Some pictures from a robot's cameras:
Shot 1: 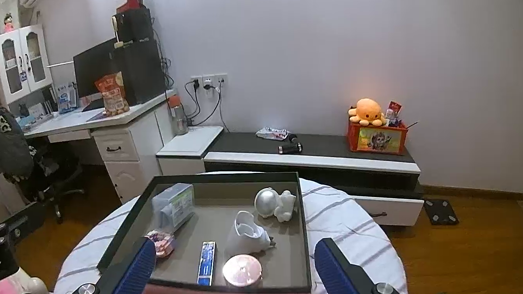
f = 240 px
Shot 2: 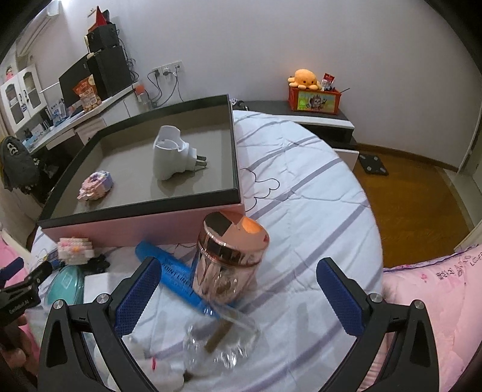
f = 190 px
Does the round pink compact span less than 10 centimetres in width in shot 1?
Yes.
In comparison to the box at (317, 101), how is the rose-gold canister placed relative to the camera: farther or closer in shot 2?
Closer.
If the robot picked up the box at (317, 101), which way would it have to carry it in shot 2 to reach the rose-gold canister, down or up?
Down.
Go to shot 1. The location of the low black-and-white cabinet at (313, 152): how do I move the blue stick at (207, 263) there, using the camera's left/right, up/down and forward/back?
Right: 44.9 centimetres, up: 25.0 centimetres, forward: 88.9 centimetres.
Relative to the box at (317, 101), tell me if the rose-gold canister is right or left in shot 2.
Left.
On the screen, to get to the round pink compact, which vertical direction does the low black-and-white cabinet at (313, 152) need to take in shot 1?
Down.
